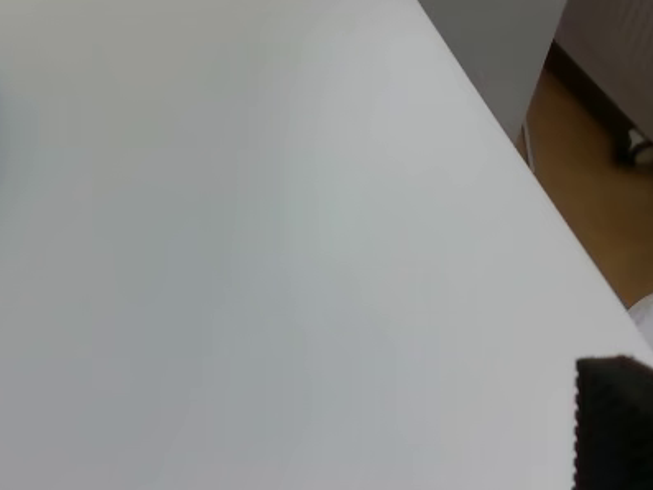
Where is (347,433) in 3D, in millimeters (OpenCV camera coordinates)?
(7, 66, 346)

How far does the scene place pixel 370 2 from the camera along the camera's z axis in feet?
1.628

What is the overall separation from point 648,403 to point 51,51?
1.381ft

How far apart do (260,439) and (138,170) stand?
0.461ft

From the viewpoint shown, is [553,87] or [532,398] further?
[553,87]

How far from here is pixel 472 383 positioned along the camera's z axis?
35.9 cm

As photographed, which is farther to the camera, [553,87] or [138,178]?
[553,87]

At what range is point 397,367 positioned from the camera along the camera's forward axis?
363mm

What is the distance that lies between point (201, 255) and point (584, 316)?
0.492ft

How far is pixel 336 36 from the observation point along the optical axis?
480 mm

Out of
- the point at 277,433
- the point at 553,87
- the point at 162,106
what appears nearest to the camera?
the point at 277,433

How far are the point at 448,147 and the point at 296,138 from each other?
0.066 metres

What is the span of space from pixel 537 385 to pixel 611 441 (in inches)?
10.14

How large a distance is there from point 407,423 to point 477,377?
3.3 centimetres

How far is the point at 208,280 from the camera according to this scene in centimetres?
38.7

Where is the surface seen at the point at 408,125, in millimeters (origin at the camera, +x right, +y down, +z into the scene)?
(37, -53, 441)

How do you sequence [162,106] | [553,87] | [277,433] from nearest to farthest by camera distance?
1. [277,433]
2. [162,106]
3. [553,87]

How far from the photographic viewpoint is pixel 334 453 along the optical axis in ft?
1.119

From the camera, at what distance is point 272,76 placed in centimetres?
46.2

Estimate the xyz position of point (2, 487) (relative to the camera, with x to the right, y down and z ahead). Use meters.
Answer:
(-0.109, 0.081, 0.333)

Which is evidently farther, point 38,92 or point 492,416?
point 38,92

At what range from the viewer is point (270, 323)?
0.374 metres

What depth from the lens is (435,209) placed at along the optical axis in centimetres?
41.0
